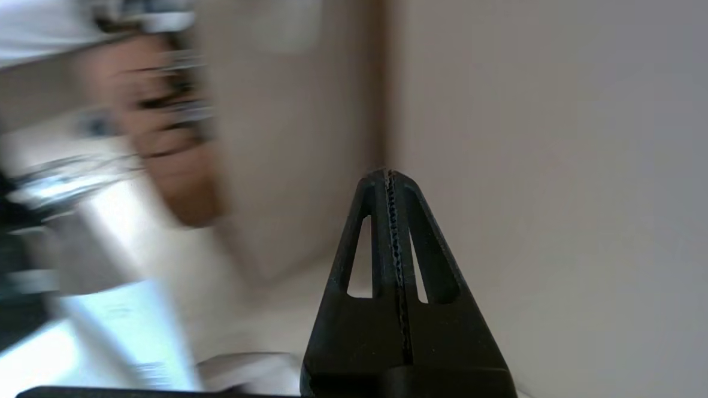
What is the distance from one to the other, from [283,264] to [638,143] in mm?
916

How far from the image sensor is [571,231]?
1.632 feet

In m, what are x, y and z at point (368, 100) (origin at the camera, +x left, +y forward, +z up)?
(-0.035, 0.985, 0.251)

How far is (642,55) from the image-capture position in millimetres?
336

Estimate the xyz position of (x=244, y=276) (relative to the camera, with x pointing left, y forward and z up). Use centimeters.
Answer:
(32.9, 113.9, -23.1)

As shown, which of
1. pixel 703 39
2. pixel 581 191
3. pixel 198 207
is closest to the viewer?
pixel 703 39

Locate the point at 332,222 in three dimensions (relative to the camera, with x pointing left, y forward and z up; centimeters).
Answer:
(6.7, 115.2, -6.9)

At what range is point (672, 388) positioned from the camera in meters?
0.552

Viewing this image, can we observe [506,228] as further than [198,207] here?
No

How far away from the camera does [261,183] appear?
3.033 feet

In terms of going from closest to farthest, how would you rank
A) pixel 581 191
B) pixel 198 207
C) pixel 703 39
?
pixel 703 39
pixel 581 191
pixel 198 207

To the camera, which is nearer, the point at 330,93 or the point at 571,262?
the point at 571,262

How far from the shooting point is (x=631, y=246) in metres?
0.454

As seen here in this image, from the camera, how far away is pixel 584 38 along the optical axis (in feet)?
1.168

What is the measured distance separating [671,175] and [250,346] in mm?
937

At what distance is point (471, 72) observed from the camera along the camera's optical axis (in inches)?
17.84

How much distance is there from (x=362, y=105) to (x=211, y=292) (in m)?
0.693

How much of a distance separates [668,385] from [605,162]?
383 mm

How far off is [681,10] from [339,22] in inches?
25.04

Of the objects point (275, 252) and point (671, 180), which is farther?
point (275, 252)

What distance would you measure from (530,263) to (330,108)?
0.567 meters

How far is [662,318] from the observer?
1.597 feet

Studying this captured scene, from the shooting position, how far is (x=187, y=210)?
861 millimetres
